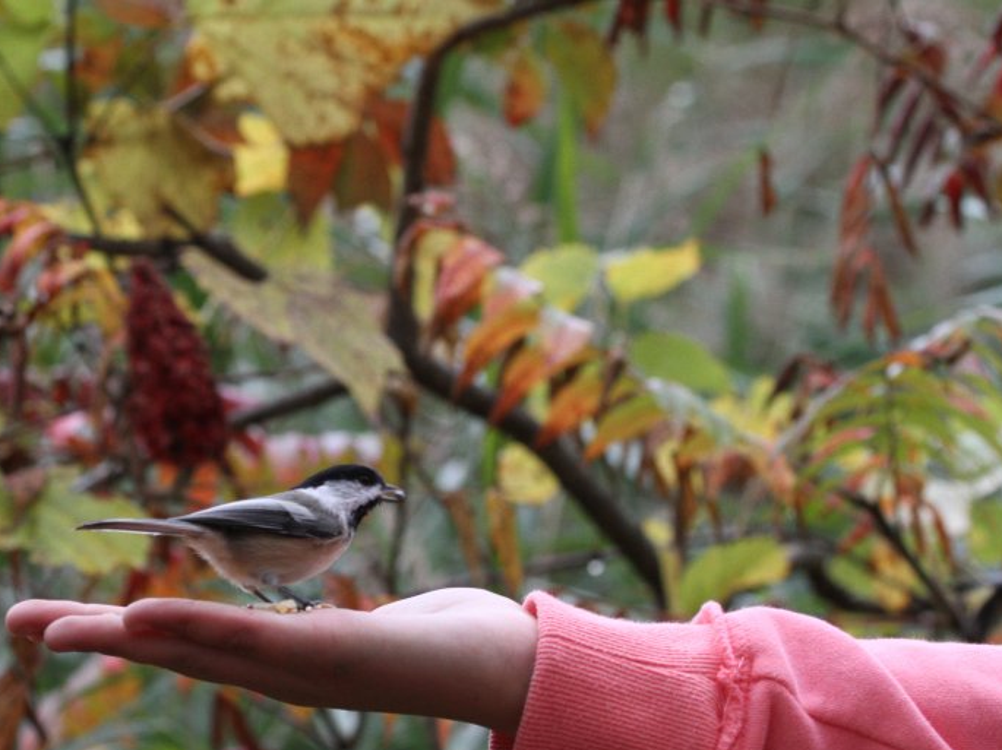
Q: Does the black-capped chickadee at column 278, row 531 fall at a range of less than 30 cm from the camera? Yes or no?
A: no
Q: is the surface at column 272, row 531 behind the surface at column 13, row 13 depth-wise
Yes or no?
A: no
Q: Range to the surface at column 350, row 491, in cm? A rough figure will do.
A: 84
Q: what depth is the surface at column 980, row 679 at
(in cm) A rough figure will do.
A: 81
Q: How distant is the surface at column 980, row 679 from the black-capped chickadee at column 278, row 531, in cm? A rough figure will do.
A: 24
